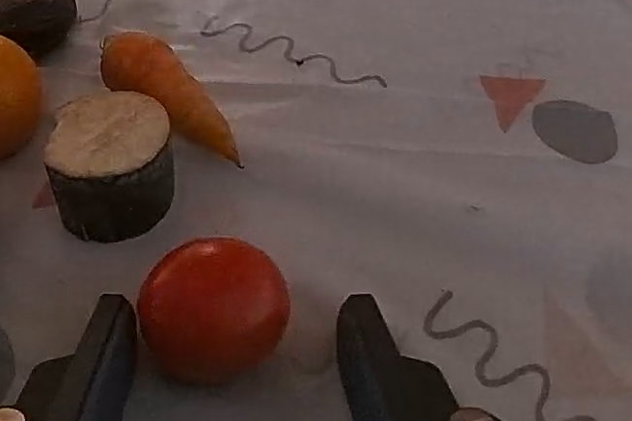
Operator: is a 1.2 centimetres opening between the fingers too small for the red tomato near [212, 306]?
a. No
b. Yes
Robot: b.
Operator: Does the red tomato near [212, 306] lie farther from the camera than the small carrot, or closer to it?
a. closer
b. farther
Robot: a.
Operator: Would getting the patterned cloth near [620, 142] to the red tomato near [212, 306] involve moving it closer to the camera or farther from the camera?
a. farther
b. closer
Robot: b.
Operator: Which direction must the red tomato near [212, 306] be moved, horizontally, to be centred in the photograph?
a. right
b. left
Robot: a.
